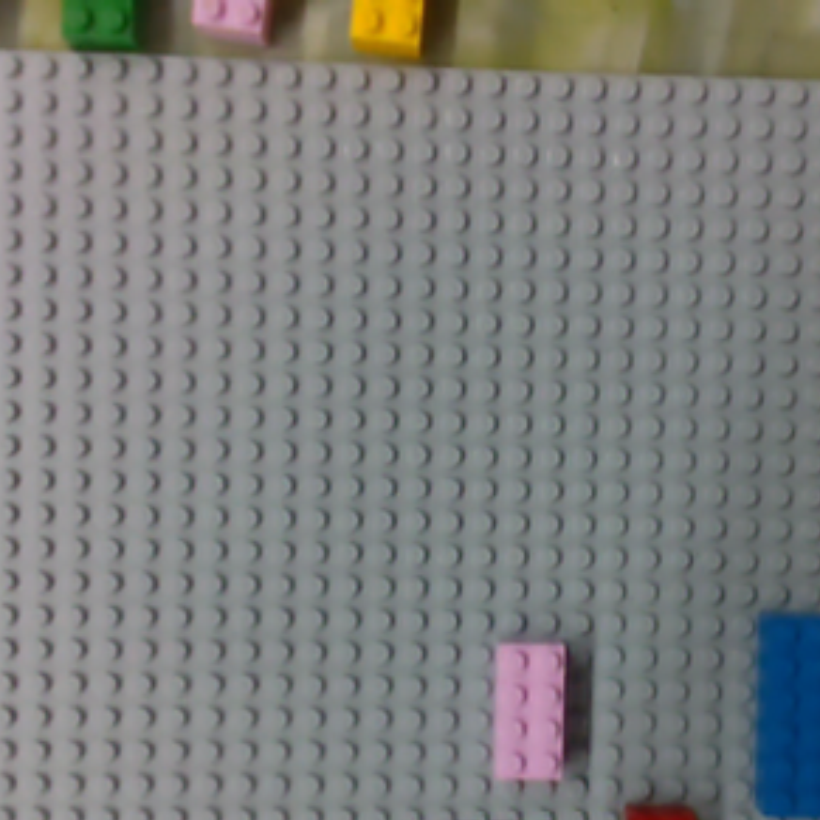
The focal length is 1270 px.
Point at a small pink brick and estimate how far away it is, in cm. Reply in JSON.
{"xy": [531, 663], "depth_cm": 29.4}
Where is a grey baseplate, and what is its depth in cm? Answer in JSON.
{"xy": [184, 390], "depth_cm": 29.5}
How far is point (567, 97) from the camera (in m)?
0.298
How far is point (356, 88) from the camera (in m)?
0.294
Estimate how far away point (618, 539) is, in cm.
30.2
